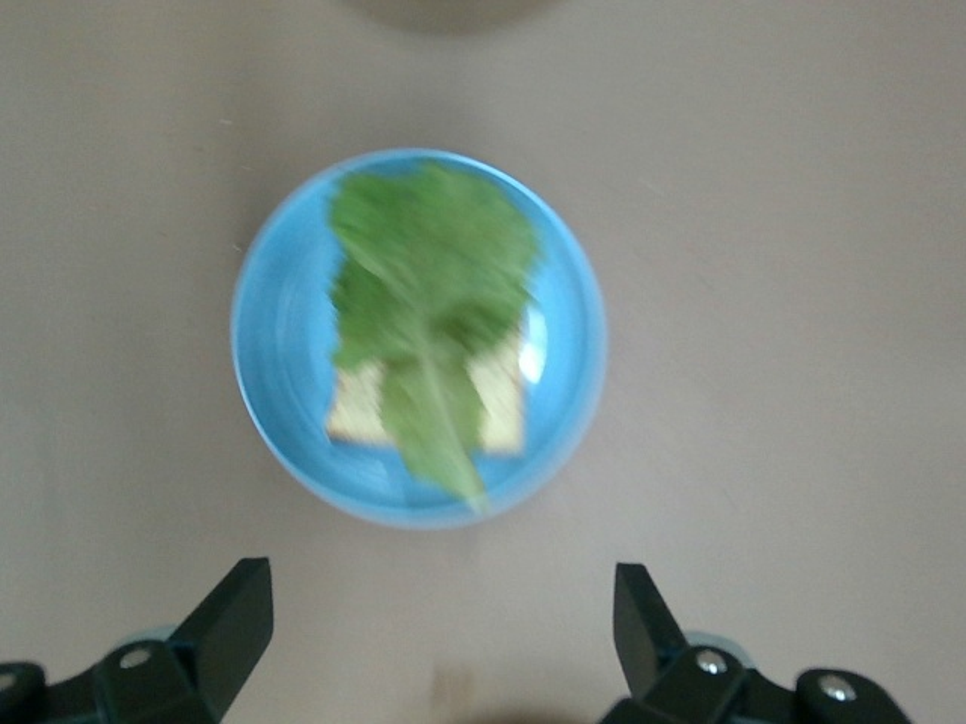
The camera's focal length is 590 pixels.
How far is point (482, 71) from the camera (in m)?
0.334
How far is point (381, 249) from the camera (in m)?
0.301
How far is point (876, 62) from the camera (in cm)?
33.1
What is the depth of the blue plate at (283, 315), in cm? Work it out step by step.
Real size ≈ 20.2 cm
Opposite edges: (233, 338), (604, 338)
Size in the image = 604 - 233 = 371 px
Distance = focal length × real size / size in the image = 590 × 20.2 / 371 = 32.1 cm
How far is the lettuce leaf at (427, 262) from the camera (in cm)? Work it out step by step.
Real size ≈ 14.8 cm
Opposite edges: (390, 435), (448, 168)
Size in the image = √((448 - 390)² + (435 - 168)²) = 273 px
Distance = focal length × real size / size in the image = 590 × 14.8 / 273 = 32.0 cm
